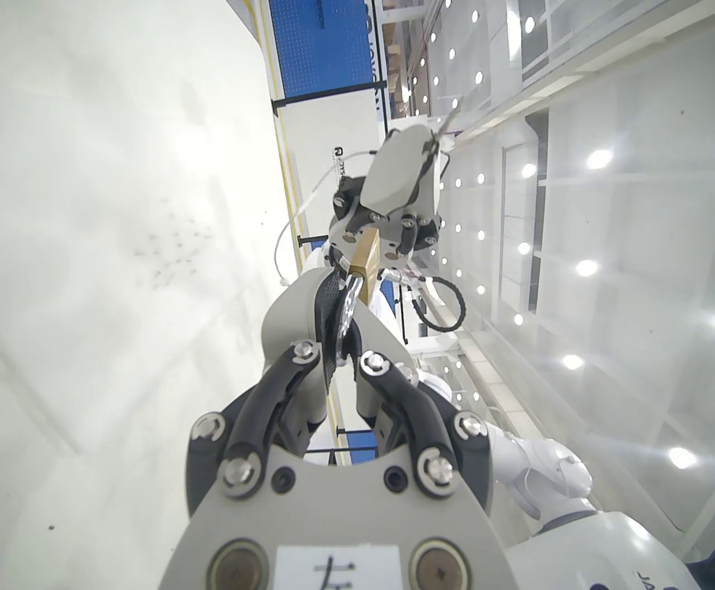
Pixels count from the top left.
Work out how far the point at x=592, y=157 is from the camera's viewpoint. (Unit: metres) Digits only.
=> 4.259
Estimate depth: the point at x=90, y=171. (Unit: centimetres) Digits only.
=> 16.4
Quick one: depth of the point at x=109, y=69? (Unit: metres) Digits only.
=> 0.175
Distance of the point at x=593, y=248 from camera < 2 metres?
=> no
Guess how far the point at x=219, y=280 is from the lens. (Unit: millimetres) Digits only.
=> 315
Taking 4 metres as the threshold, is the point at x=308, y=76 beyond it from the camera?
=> no
